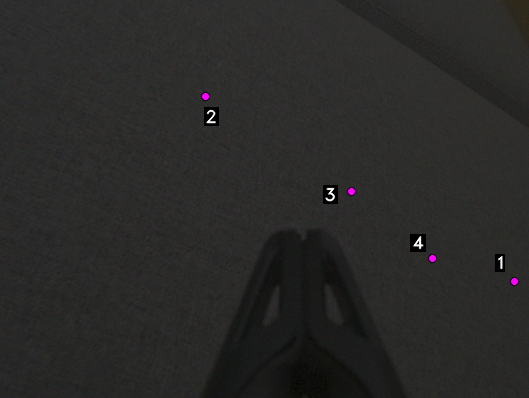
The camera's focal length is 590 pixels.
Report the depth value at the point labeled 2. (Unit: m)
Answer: 0.26 m
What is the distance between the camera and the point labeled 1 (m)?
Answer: 0.30 m
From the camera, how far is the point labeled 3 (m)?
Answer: 0.27 m
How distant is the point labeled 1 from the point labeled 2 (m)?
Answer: 0.18 m
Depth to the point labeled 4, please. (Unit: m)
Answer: 0.27 m
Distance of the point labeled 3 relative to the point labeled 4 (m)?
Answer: 0.05 m
